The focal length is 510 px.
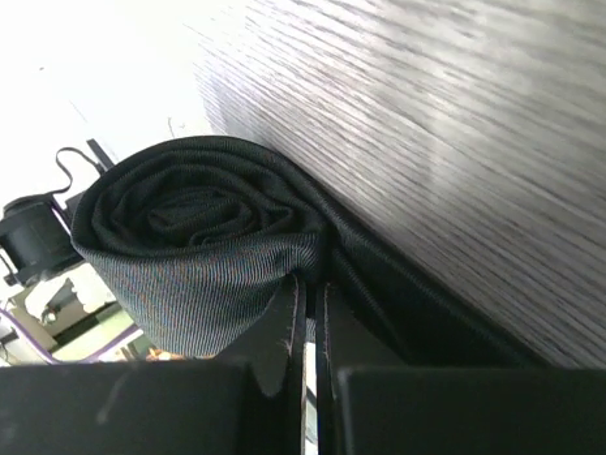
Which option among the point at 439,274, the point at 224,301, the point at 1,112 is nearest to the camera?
the point at 439,274

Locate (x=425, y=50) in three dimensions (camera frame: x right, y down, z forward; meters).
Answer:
(0.018, -0.025, 0.072)

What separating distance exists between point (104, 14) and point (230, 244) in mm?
155

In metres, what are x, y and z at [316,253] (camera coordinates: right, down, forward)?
(0.003, 0.006, 0.127)

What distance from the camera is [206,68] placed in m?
0.154

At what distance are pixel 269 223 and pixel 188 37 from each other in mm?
63

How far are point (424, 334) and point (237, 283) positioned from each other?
1.91 inches

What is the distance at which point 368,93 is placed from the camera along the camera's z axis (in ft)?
0.294

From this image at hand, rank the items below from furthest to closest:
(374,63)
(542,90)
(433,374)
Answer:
(374,63), (542,90), (433,374)

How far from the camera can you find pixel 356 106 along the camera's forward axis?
95 millimetres

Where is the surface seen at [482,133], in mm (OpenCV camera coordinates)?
(26, -13, 71)

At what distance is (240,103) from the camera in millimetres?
146

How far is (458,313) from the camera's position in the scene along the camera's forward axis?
10.1 centimetres

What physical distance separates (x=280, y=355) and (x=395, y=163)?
40 millimetres

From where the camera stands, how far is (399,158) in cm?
9.2

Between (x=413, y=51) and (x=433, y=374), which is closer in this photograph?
(x=433, y=374)

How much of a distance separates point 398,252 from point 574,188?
5.4 centimetres

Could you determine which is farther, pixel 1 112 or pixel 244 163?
pixel 1 112

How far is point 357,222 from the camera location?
122mm

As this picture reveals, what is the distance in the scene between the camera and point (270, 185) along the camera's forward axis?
141 millimetres

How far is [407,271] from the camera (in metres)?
0.110

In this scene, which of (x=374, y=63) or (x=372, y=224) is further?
(x=372, y=224)
